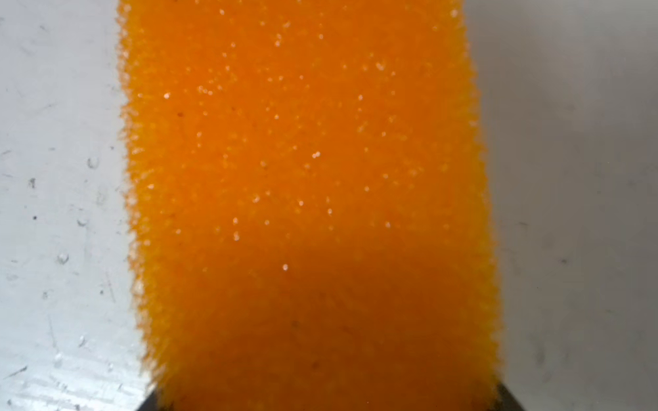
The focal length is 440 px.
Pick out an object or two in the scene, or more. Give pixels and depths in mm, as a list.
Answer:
- orange sponge (300, 150): 79 mm

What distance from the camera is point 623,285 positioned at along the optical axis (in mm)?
142

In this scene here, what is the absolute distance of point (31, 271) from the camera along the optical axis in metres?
0.14

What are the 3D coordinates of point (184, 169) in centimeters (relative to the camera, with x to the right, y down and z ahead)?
(-2.6, -0.6, 8.1)

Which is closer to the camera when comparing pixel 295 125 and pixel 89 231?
pixel 295 125

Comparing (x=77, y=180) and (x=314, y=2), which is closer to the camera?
(x=314, y=2)

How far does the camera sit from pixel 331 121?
0.259ft

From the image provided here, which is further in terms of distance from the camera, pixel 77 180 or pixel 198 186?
pixel 77 180

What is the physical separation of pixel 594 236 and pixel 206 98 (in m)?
0.12

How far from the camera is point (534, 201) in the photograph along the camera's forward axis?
5.50 inches

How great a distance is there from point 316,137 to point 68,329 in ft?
0.36

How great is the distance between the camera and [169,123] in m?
0.08

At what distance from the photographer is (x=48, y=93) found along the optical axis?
0.14 meters

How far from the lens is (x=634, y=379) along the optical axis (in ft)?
0.47

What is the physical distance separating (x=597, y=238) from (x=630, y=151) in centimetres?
2.8

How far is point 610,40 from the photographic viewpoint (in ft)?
0.45

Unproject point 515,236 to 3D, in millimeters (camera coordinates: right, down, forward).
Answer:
(58, 8, 140)
